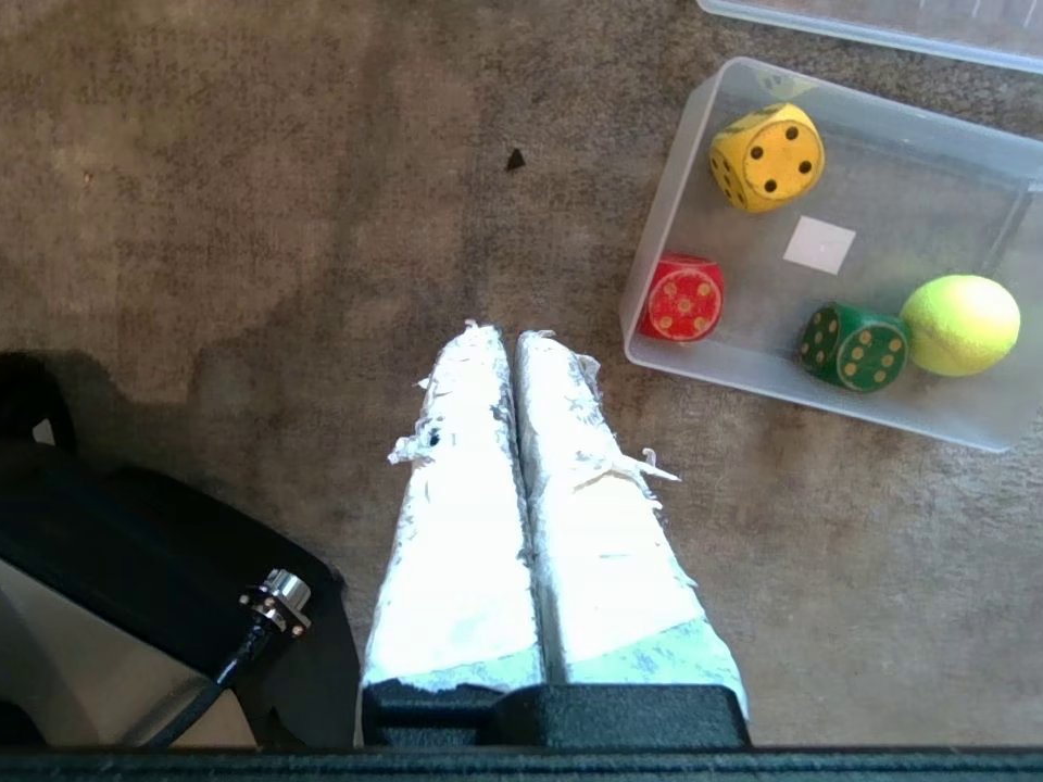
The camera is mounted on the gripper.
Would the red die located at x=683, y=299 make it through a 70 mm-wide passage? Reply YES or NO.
YES

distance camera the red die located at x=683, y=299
around 436 mm

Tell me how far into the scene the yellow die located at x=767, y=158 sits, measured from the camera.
around 405 mm

